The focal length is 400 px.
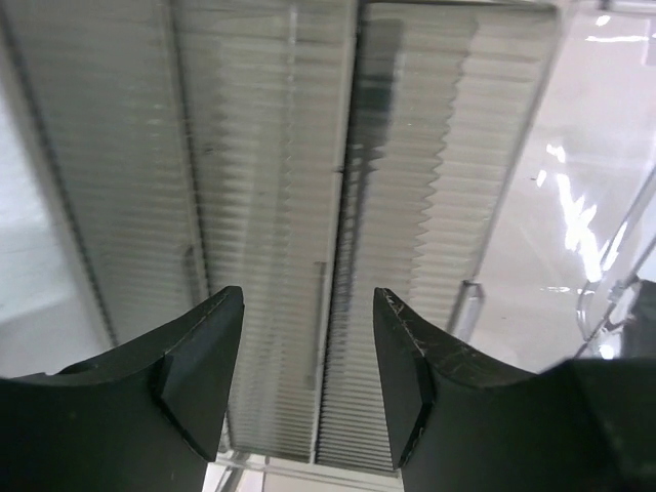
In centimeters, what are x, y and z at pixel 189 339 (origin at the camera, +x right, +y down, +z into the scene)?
(-3.0, 2.1, 9.2)

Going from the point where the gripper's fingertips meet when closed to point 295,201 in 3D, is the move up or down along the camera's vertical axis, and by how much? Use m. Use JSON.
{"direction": "up", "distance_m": 0.031}

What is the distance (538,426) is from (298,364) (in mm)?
130

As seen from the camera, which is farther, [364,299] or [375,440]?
[375,440]

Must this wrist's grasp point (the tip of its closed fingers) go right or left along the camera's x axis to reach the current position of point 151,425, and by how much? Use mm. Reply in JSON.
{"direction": "left", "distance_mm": 24}

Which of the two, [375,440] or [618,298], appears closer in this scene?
[375,440]

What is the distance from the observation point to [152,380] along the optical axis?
0.231ft

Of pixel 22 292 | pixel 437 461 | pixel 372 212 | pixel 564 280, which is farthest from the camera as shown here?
pixel 564 280

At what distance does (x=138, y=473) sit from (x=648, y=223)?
13.79 inches

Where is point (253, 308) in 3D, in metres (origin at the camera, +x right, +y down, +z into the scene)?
(-0.024, 0.021, 0.148)

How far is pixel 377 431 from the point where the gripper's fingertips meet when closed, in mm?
87

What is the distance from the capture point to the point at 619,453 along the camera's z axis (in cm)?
3.0

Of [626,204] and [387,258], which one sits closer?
[387,258]

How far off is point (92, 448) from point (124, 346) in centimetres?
3.5

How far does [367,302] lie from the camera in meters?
0.14

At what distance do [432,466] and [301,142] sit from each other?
0.08 meters

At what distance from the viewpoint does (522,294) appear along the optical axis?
0.33m

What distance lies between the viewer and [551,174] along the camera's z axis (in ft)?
0.91

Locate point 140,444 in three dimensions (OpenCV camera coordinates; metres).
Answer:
(-0.030, 0.032, 0.066)

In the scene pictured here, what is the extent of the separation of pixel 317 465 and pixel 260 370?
7.9 cm

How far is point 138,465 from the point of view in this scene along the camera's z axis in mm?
69

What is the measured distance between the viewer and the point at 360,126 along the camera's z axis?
10.5 cm

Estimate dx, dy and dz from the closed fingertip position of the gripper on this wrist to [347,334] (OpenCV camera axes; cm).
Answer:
(1.6, 1.5, 0.0)

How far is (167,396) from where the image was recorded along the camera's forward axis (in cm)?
7.6

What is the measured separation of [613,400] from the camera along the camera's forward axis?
1.27 inches

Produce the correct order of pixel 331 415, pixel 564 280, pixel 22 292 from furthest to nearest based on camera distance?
1. pixel 564 280
2. pixel 331 415
3. pixel 22 292
